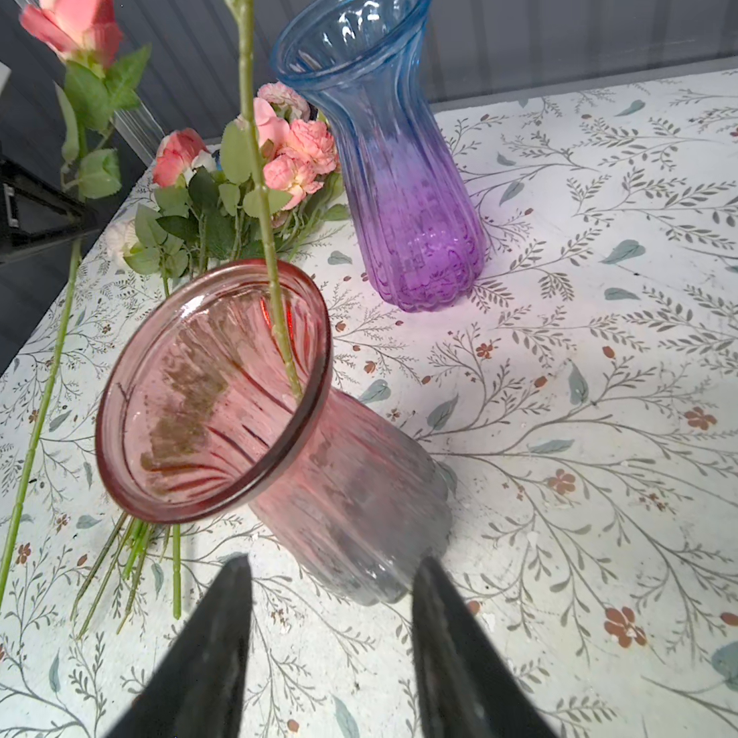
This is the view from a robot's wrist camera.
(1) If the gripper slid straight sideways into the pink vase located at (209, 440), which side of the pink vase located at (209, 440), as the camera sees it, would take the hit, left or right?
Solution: Right.
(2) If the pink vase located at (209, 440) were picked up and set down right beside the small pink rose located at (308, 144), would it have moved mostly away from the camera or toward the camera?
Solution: Away from the camera.
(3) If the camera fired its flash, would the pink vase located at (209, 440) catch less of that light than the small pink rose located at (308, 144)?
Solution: No.
